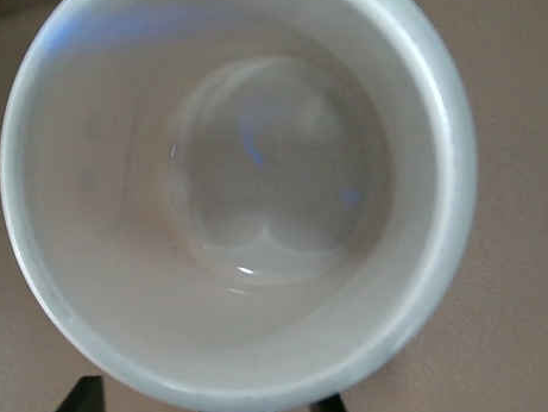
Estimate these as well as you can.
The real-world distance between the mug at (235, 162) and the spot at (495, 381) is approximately 12.6 cm.
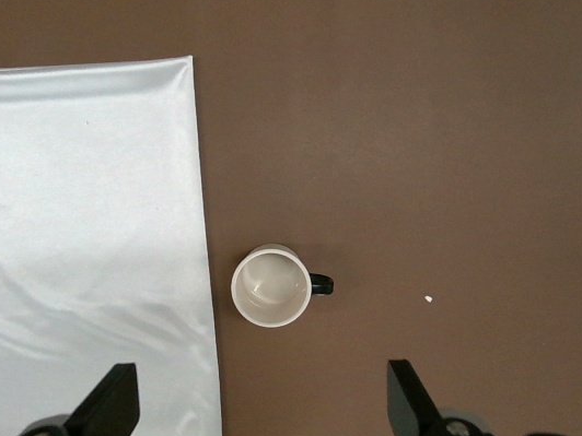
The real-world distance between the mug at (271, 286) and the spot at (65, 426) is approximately 47.9 cm.
